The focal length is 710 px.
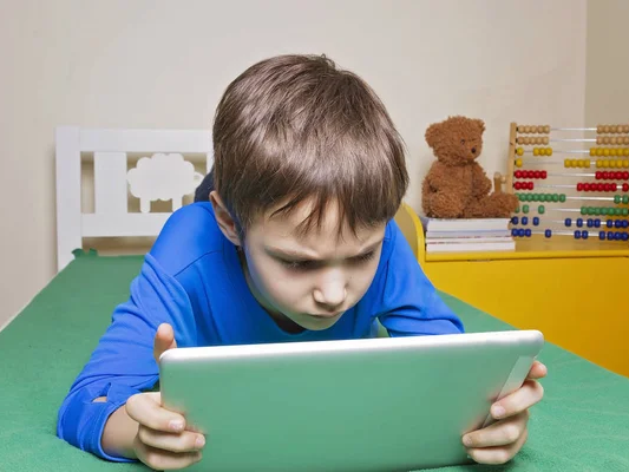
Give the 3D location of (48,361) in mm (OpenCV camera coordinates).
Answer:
(-410, 194, 1104)

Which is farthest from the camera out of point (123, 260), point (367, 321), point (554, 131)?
point (554, 131)

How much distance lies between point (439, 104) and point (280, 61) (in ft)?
5.25

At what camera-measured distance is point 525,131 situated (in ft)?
7.37

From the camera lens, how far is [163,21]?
7.20ft

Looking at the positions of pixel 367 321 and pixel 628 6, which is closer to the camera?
pixel 367 321

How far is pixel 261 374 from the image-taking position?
54cm

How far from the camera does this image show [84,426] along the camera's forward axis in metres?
0.76

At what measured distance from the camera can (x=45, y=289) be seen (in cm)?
166

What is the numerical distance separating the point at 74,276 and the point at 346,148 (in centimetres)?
127

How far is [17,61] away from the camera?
2125mm

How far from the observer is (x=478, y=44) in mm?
2392

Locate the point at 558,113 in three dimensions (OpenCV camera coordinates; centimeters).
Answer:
(86, -43, 249)

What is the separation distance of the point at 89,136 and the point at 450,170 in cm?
107

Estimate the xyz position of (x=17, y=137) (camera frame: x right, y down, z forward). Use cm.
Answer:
(-89, -30, 214)

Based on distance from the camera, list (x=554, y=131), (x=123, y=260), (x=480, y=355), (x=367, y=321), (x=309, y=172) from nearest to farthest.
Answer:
(x=480, y=355), (x=309, y=172), (x=367, y=321), (x=123, y=260), (x=554, y=131)

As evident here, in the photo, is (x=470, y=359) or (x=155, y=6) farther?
(x=155, y=6)

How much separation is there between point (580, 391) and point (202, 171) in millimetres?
1641

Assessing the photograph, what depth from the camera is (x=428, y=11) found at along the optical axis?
235cm

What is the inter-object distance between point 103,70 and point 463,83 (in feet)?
3.81

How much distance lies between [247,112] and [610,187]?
1.74 meters

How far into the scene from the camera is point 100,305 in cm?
149

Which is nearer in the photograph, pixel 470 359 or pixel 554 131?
pixel 470 359
